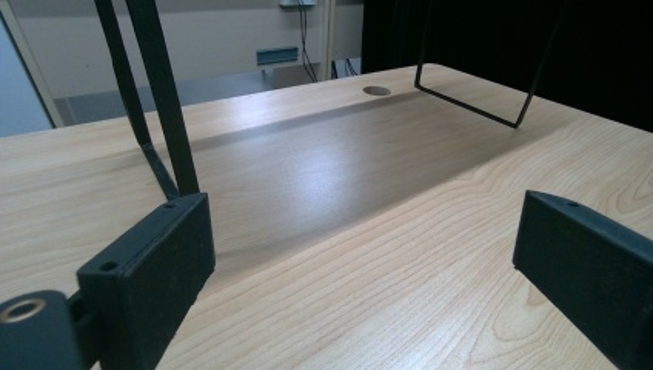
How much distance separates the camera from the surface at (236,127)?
47.7 centimetres
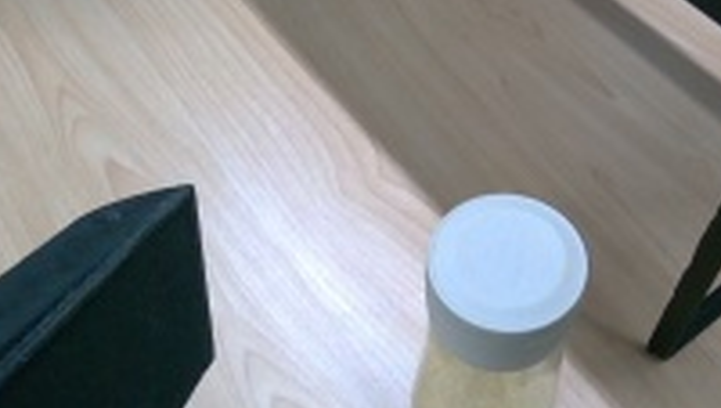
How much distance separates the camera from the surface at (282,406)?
43.6 centimetres
